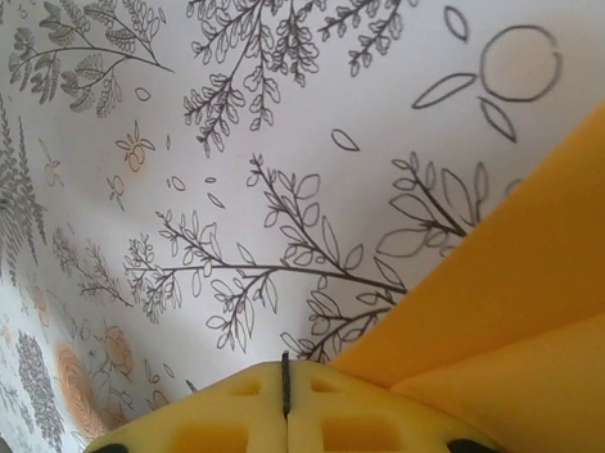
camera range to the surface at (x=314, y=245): 88 millimeters.
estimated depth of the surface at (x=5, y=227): 226 millimeters.
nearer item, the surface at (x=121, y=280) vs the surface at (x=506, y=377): The surface at (x=506, y=377).
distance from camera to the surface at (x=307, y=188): 86 millimeters.
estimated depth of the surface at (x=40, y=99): 162 millimeters.
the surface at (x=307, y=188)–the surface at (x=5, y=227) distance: 197 millimeters.
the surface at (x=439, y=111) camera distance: 66 millimeters.
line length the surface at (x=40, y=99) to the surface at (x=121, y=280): 70 millimeters.
